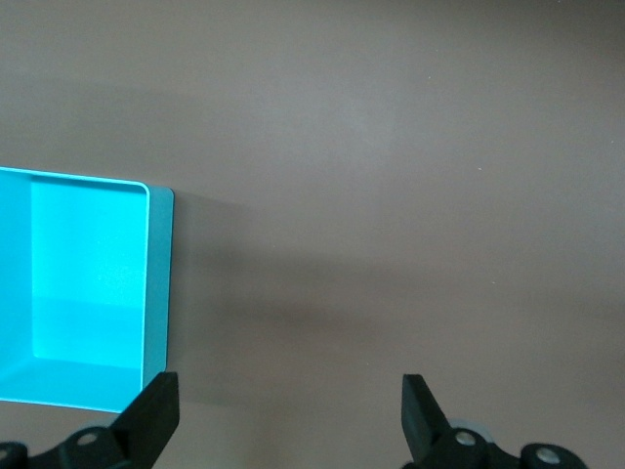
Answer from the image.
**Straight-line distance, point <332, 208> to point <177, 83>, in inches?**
11.6 inches.

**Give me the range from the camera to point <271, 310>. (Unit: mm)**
599 millimetres.

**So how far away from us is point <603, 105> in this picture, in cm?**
54.1 centimetres.

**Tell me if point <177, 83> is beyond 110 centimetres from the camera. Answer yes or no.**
No.

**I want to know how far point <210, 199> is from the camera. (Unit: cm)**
57.7 centimetres.

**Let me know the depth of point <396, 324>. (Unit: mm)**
597 millimetres.

